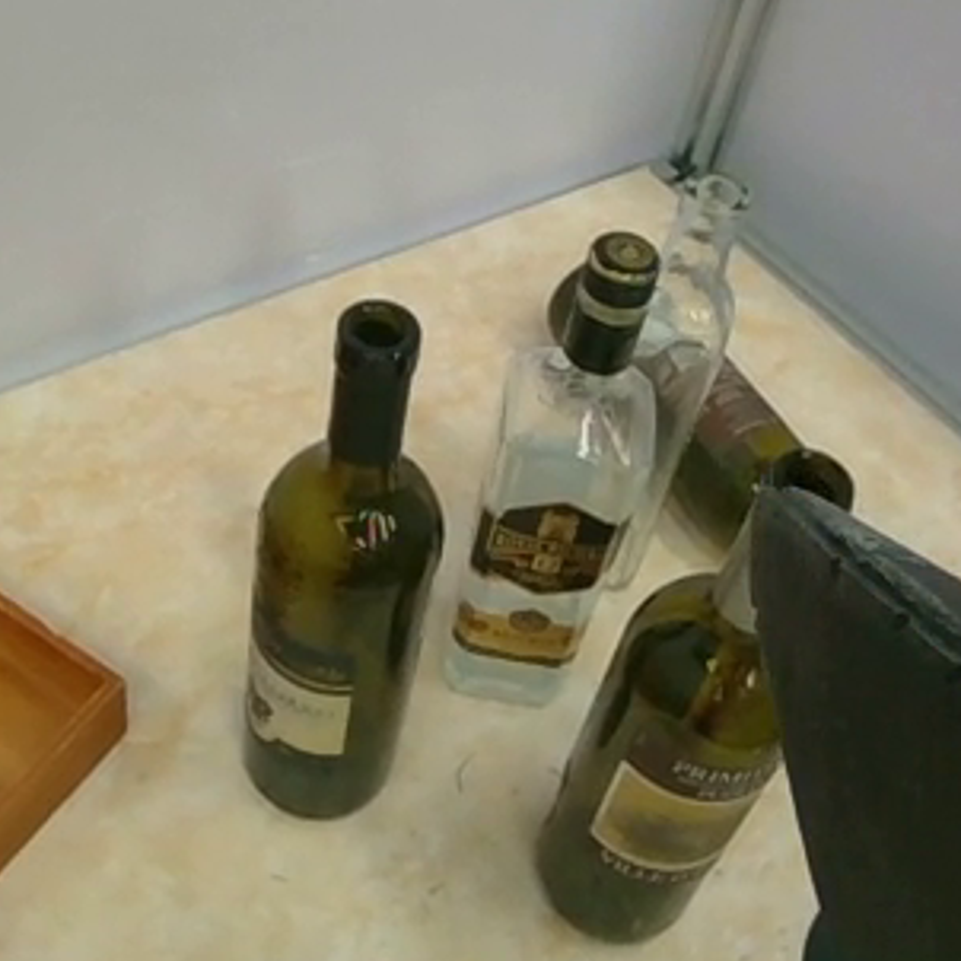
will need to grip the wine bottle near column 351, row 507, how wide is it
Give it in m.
0.07 m
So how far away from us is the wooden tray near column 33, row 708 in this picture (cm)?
67 cm
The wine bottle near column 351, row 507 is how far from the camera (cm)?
52 cm
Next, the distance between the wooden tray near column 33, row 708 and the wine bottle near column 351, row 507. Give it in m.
0.25 m
